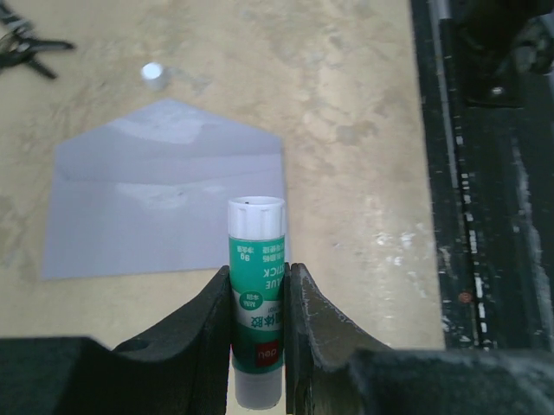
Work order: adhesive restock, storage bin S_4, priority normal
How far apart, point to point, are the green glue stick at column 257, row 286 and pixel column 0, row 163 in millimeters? 356
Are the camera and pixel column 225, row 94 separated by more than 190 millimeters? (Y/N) Y
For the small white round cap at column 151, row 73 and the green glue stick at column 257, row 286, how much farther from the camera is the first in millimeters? 261
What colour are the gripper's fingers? The gripper's fingers are black.
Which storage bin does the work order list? S_4
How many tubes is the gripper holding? Just one
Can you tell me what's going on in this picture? A black gripper holds a green and white tube upright above a tan, mottled surface with a pale envelope-shaped item lying on it.
